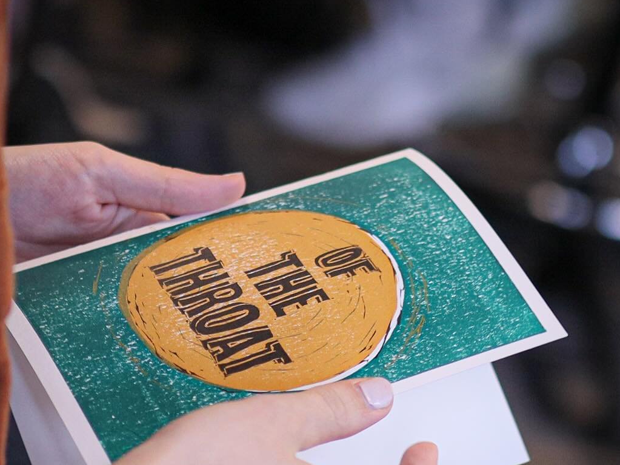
The straight-line distance between the point at (450,407) and the booklet at pixel (282,324) is 7.6cm.
Measured point to point, the point at (411,204) and the point at (491,254) are 4.3cm apart.
Measured from the camera, the booklet is 62.0cm away.
The depth of the point at (450,407) is 62.8cm.
The point at (411,204) sits 66.3cm from the camera.
